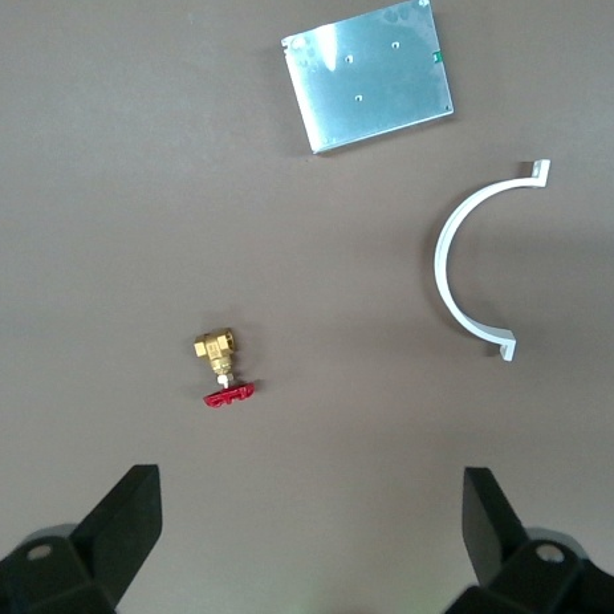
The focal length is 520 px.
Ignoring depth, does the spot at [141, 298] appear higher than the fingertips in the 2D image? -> yes
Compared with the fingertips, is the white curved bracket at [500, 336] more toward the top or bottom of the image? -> top
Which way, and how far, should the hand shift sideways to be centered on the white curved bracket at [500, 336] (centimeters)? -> 16.9 cm right
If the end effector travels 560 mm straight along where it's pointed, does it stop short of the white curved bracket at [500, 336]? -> no
